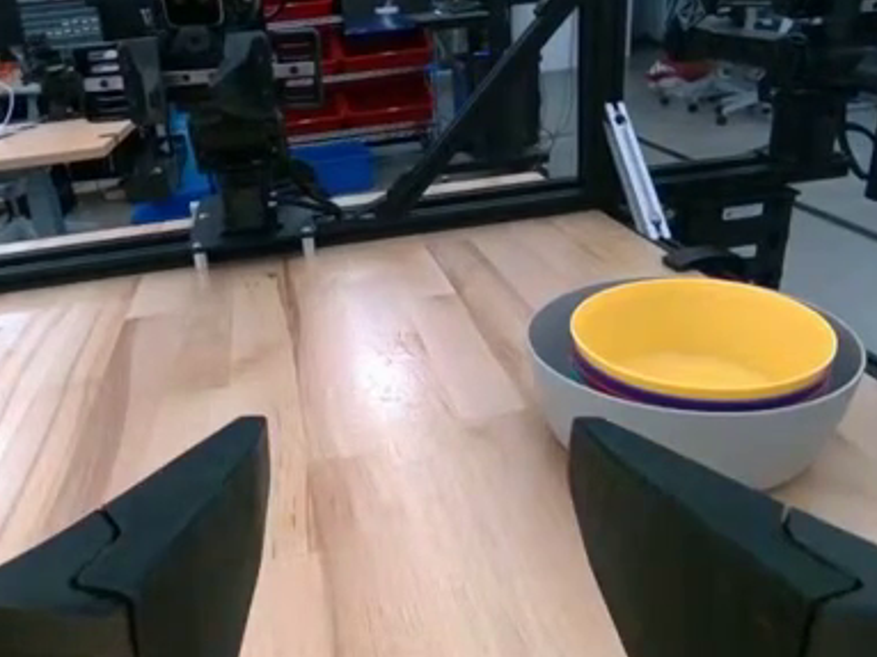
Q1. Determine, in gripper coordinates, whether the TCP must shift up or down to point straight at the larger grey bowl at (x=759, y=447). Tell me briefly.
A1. You'd move down.

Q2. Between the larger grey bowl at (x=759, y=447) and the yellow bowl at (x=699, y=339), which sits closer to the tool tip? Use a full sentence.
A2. Comparing distances from the fingertips to the larger grey bowl at (x=759, y=447) and to the yellow bowl at (x=699, y=339), the shorter one belongs to the larger grey bowl.

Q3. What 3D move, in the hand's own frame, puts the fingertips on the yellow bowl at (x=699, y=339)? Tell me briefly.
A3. Move 0.173 m right, 0.087 m down and 0.276 m forward.

